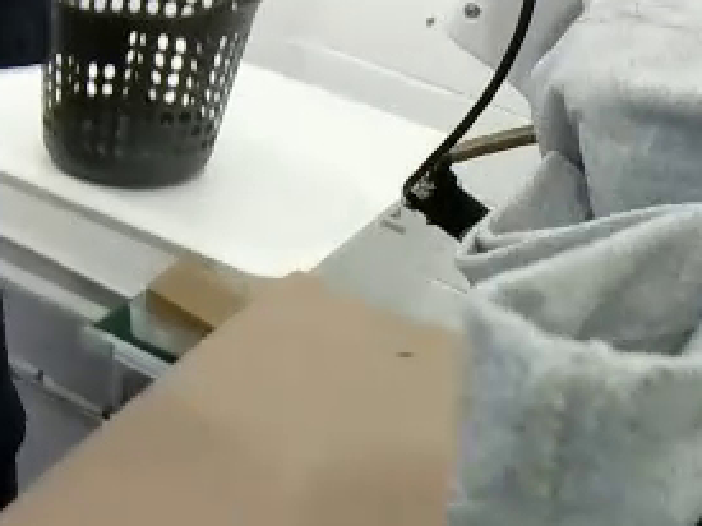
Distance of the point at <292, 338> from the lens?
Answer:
Maybe 756 millimetres.
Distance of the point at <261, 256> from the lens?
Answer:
Maybe 878 millimetres.
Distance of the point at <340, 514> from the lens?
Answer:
Maybe 588 millimetres.
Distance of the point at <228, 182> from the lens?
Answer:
Maybe 1010 millimetres.
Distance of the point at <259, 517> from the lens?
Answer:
Maybe 570 millimetres.
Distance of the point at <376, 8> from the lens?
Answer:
Maybe 1703 millimetres.
